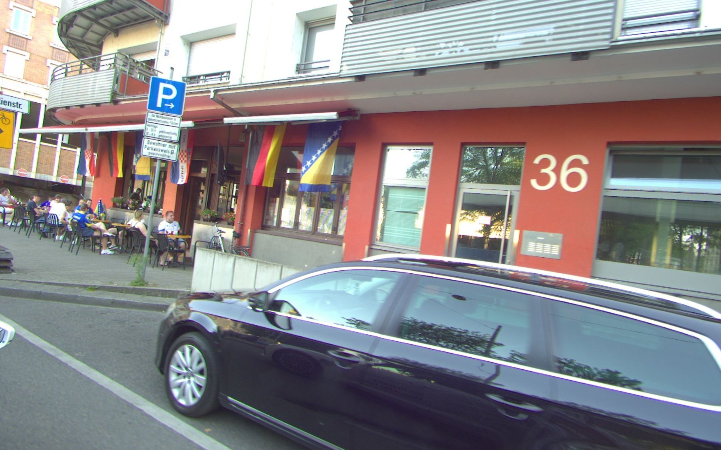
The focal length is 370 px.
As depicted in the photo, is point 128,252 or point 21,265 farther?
point 128,252

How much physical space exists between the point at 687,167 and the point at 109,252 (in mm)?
13006

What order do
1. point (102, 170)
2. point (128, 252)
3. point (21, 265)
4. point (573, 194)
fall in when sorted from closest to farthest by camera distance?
1. point (573, 194)
2. point (21, 265)
3. point (128, 252)
4. point (102, 170)

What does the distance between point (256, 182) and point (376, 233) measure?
3.09m

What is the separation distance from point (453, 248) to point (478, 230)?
2.80m

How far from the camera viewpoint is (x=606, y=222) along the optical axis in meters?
5.74

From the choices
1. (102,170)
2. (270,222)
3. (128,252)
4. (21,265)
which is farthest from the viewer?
(102,170)

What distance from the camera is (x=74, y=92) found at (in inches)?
430

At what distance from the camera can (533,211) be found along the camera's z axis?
240 inches

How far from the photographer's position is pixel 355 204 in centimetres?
775

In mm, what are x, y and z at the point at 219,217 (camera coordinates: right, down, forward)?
(-3951, -479, 10280)

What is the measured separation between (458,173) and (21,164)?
36956 millimetres

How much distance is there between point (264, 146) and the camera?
28.5 ft

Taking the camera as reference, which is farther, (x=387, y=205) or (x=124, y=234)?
(x=124, y=234)

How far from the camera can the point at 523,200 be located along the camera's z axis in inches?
243

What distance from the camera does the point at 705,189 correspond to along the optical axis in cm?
520

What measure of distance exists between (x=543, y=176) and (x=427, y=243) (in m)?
2.22

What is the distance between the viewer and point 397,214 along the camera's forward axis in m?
7.49

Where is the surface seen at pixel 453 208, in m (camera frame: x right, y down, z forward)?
(1.67, -0.47, 6.75)

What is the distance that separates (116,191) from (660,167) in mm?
14946

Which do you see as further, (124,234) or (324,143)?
(124,234)

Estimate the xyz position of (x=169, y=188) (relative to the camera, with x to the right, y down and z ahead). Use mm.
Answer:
(-5728, -1353, 11050)

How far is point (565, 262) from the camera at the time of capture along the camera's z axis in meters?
5.82
